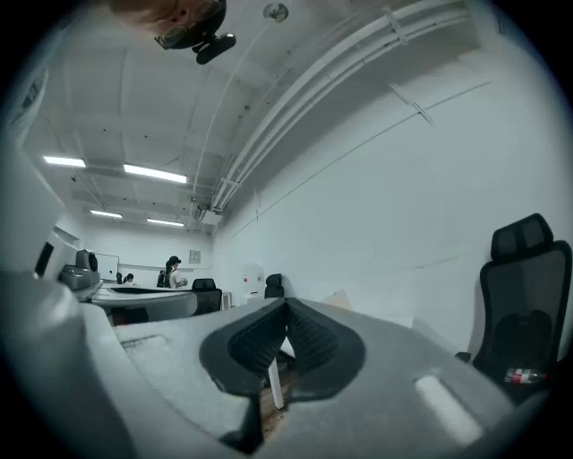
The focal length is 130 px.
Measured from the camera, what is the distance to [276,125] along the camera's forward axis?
1366 mm

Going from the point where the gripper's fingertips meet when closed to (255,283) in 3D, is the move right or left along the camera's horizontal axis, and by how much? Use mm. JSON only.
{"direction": "left", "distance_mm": 479}

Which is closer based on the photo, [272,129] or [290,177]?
[272,129]

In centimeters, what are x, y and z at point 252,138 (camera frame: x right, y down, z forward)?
(-44.7, -114.9, 151.2)

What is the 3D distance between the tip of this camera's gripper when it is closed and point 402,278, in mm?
1034

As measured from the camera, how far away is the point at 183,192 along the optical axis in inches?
132.82

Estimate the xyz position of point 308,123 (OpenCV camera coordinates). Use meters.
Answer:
(0.317, -1.553, 1.688)

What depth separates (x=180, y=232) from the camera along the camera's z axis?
4.858m

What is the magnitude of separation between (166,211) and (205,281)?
157.96 inches

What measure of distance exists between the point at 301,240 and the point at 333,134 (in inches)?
50.86

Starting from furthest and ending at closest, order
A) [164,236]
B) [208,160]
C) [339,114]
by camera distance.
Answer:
[164,236], [208,160], [339,114]

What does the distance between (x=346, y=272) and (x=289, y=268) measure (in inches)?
29.12

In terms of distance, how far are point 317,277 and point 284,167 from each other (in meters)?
1.655

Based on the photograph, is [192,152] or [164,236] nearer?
[192,152]

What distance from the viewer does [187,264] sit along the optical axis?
15.652 ft

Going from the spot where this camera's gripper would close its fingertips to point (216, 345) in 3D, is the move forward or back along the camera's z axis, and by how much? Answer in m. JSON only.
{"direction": "back", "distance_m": 0.061}

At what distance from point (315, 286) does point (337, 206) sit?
0.813 meters

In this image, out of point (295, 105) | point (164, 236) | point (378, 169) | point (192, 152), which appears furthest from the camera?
point (164, 236)

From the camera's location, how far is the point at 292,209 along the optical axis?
5.628 feet

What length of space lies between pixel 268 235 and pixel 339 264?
1.247 meters

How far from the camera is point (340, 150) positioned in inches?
48.93

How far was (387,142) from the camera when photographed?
874 mm

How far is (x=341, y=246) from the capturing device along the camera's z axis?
1131mm

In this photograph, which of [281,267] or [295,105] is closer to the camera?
[295,105]

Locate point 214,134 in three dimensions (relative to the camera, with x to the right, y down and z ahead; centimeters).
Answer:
(-145.1, -188.5, 218.2)

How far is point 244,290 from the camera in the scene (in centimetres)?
188.4

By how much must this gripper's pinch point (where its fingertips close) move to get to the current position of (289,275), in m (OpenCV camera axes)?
(0.039, 0.526, 1.484)
